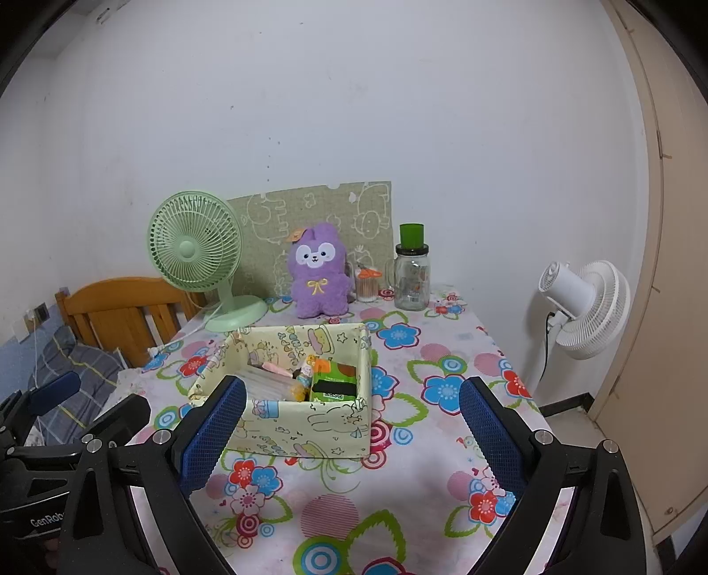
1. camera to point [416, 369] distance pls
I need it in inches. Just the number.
16.2
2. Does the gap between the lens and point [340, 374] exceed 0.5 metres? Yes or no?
no
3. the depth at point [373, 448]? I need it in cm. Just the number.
28.7
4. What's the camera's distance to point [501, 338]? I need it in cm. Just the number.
78.3
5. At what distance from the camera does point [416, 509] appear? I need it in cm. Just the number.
20.7
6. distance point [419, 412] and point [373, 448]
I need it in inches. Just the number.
3.2
